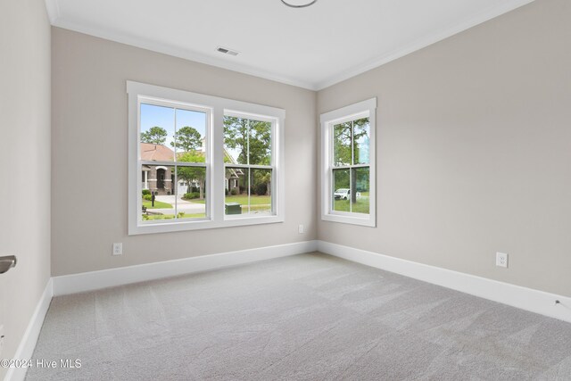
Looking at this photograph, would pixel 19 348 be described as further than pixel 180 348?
No

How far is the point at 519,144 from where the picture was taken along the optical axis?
269cm

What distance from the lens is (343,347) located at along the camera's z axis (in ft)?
6.73

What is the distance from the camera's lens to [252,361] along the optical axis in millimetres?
1885

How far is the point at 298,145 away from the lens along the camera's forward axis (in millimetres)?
4773

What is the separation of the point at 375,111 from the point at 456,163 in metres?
1.29

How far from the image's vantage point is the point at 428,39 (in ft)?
11.0

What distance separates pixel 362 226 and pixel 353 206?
38cm

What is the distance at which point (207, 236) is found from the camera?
3.91 m

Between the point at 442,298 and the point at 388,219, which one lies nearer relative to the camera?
the point at 442,298

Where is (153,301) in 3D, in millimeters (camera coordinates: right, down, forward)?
(-1251, 1044, 2850)

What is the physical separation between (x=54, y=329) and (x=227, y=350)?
138cm

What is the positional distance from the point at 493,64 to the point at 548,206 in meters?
1.38

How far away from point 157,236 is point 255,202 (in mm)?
1450

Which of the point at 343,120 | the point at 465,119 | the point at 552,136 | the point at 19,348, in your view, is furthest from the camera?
the point at 343,120

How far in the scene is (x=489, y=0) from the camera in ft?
8.88

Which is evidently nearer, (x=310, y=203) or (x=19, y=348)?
(x=19, y=348)

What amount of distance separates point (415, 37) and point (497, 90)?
3.56 ft

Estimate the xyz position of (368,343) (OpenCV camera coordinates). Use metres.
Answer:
(0.58, 1.06, 2.11)

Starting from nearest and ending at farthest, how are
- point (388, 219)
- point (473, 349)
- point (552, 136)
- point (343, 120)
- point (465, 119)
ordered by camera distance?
1. point (473, 349)
2. point (552, 136)
3. point (465, 119)
4. point (388, 219)
5. point (343, 120)

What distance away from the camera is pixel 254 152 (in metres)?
4.44

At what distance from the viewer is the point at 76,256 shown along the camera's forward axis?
3078mm

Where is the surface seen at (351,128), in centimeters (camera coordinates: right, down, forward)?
(99, -91, 448)
